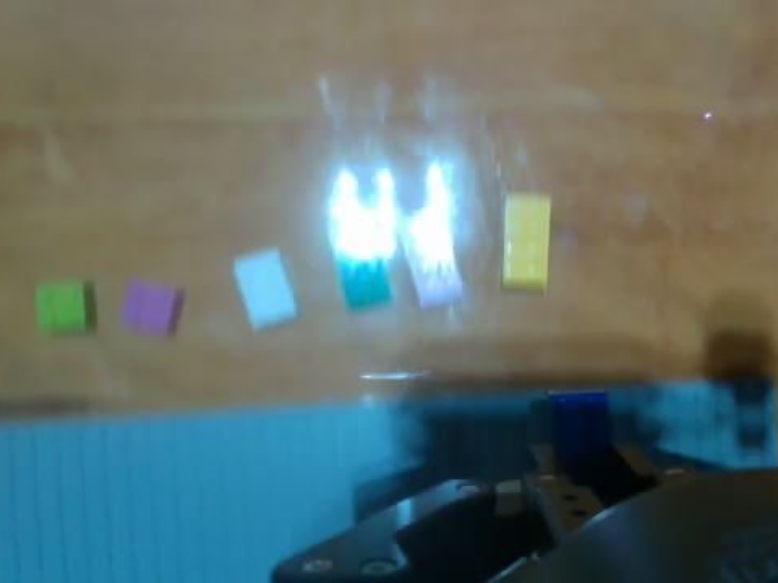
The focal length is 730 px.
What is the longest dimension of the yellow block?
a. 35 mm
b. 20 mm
a
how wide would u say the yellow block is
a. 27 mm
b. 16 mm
b
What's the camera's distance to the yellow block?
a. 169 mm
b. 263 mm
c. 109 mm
b
